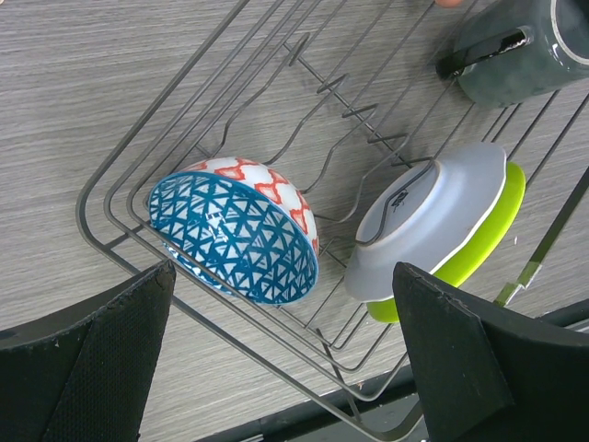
Is the grey mug near (x=520, y=50) lost if only the left half of the frame is kept? yes
In the camera image, which side of the grey mug near (x=520, y=50), right or left, is the one farther from the gripper? right
